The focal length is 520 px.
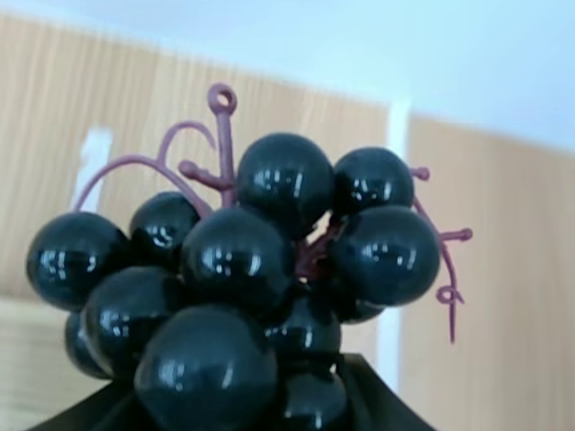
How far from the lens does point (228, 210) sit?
0.313 ft

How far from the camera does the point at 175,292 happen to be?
9.3 centimetres

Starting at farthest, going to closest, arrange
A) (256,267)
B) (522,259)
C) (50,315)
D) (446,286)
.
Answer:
(522,259) → (446,286) → (50,315) → (256,267)

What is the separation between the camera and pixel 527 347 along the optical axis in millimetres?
293

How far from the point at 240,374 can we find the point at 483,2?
0.715 ft

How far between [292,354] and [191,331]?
2.3cm

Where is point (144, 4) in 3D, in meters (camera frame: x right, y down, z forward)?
(-0.071, -0.105, 0.264)

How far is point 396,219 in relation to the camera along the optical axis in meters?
0.097

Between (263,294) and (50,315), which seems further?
(50,315)

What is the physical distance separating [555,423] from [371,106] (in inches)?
8.49

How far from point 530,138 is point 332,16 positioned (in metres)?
0.168

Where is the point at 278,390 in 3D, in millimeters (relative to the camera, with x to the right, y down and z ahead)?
(-2, 30, 89)

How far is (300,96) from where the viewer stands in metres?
0.306

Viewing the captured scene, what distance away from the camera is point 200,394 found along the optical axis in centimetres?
7.7

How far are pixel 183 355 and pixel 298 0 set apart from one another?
0.689 ft

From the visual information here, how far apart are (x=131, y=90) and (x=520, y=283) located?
250 mm

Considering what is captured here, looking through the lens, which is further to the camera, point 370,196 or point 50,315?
point 50,315

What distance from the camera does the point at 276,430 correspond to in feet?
0.278

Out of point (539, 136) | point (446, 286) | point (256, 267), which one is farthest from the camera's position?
point (539, 136)

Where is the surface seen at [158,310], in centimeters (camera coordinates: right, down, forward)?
(-2.2, 1.6, 9.0)

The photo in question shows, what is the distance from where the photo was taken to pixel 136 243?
0.353ft

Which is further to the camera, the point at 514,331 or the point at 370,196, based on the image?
the point at 514,331

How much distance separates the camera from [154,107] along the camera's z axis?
28.3 centimetres
